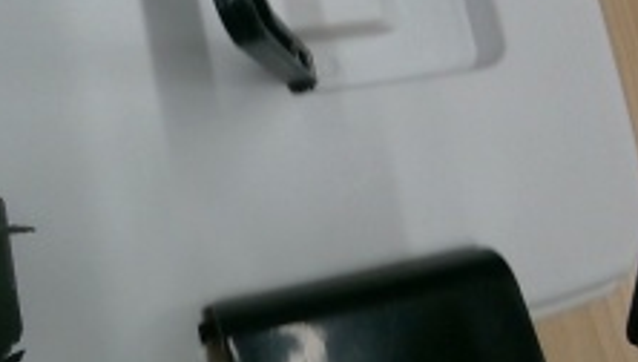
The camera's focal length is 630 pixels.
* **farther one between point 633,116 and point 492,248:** point 633,116
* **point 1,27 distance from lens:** 13 centimeters
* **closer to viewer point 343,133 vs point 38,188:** point 38,188
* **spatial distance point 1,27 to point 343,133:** 8 centimeters
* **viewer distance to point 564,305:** 16 centimeters
